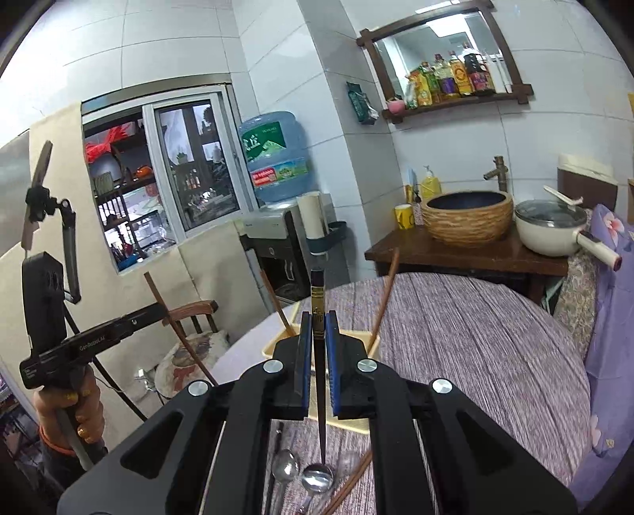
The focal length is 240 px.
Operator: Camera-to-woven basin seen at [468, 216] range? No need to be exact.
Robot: 66 centimetres
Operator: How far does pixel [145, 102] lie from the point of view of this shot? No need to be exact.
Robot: 73 centimetres
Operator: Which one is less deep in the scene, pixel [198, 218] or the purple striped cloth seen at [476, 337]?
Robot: the purple striped cloth seen at [476, 337]
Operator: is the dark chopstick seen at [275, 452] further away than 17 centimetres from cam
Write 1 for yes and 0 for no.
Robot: 1
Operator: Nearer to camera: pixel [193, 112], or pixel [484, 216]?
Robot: pixel [484, 216]
